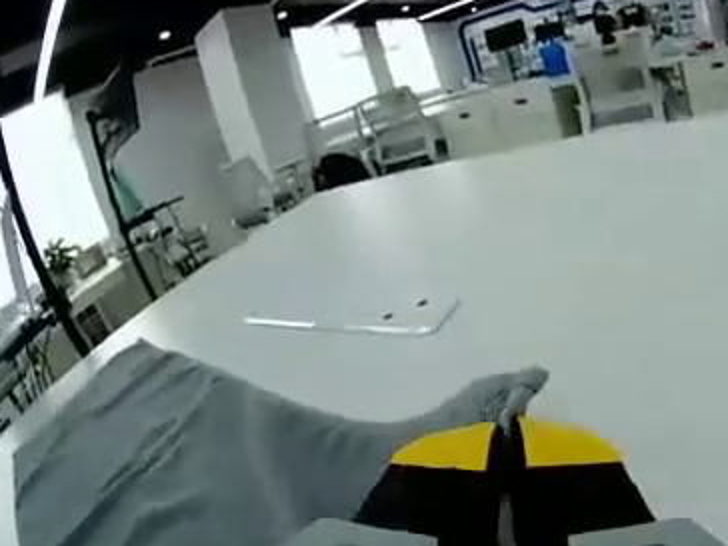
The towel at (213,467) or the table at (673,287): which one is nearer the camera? the table
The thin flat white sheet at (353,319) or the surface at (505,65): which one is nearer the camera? the thin flat white sheet at (353,319)
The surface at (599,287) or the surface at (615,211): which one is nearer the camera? the surface at (599,287)
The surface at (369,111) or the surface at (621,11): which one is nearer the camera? the surface at (369,111)
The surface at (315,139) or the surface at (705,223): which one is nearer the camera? the surface at (705,223)
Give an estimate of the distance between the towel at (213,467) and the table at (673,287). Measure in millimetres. 365 mm
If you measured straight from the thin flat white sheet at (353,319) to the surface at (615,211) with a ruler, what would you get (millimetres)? 293 mm
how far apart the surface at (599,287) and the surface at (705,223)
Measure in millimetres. 131 mm
